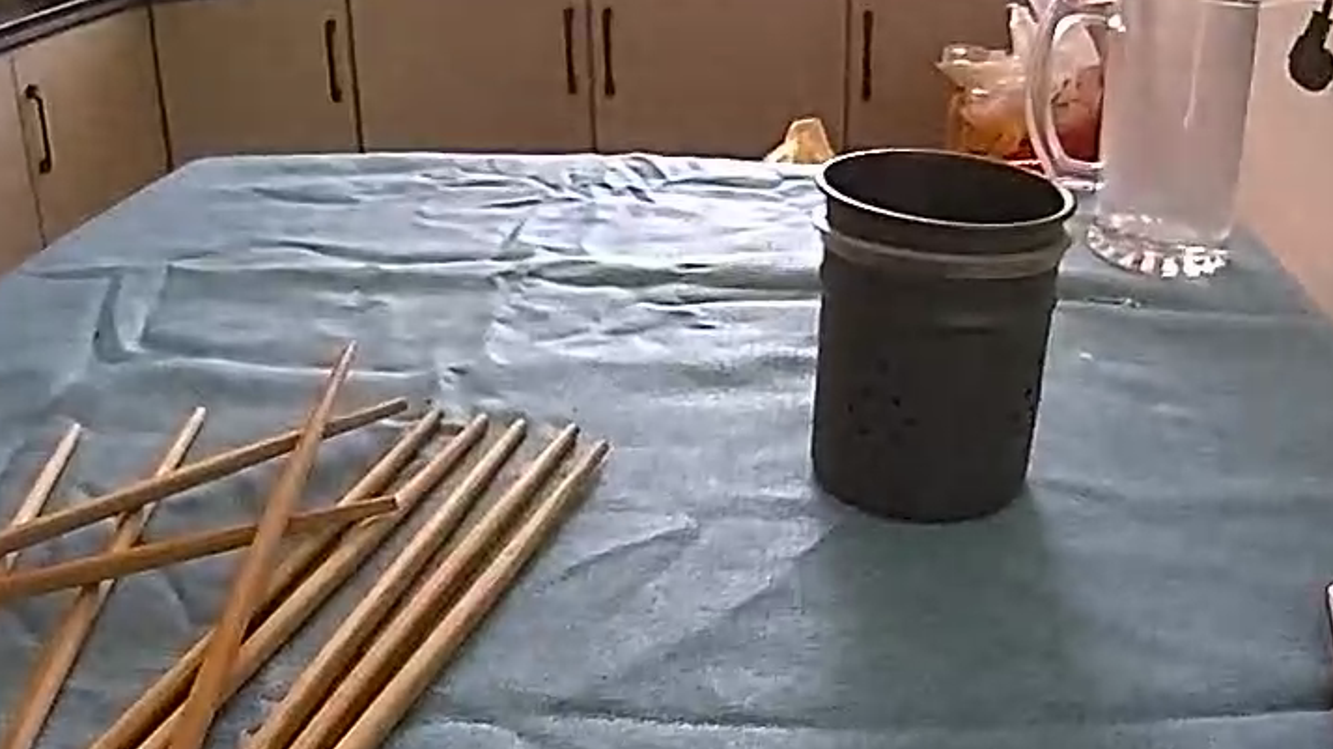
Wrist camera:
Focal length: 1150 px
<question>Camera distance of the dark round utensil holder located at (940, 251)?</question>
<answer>316 mm</answer>
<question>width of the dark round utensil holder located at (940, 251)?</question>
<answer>70 mm</answer>
